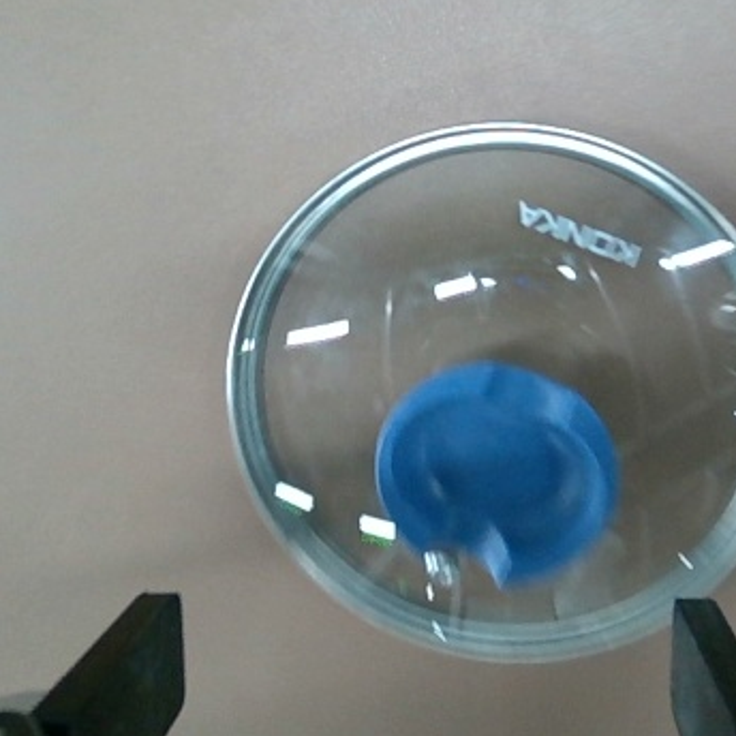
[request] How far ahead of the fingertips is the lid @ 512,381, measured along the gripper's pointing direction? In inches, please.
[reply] The lid @ 512,381 is 3.3 in ahead.
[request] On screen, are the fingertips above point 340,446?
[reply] No.
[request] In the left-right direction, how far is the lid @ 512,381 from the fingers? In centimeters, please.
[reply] About 1.9 cm to the right, I think.
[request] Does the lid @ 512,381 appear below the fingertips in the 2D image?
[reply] No.
